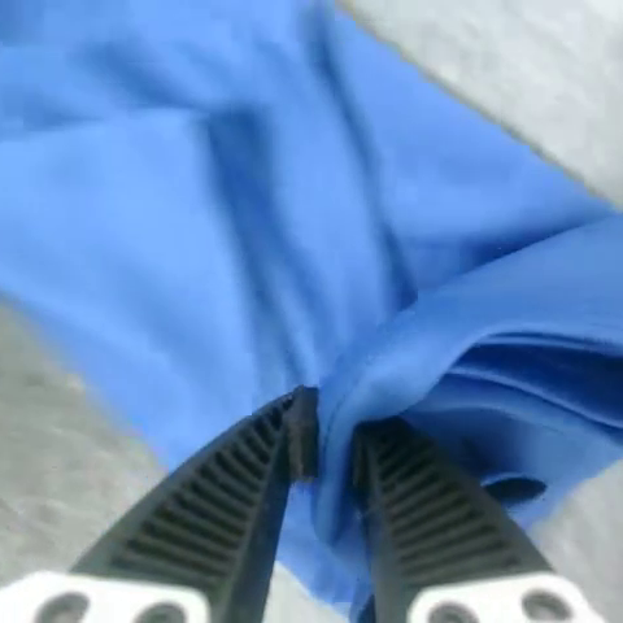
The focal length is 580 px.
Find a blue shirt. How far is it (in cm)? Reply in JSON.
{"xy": [486, 351], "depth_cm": 15.1}
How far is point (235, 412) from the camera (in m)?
0.170
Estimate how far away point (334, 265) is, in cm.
16.2
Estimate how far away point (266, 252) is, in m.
0.164
